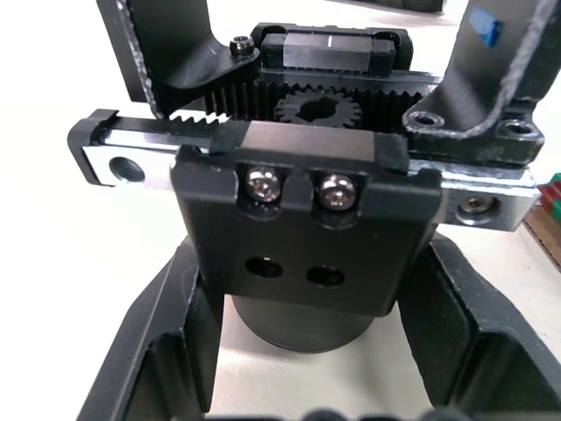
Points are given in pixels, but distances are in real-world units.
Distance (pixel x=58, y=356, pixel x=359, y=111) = 98 millimeters
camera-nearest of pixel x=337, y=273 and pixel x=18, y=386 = pixel x=337, y=273
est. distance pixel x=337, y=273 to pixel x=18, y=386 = 86 millimeters
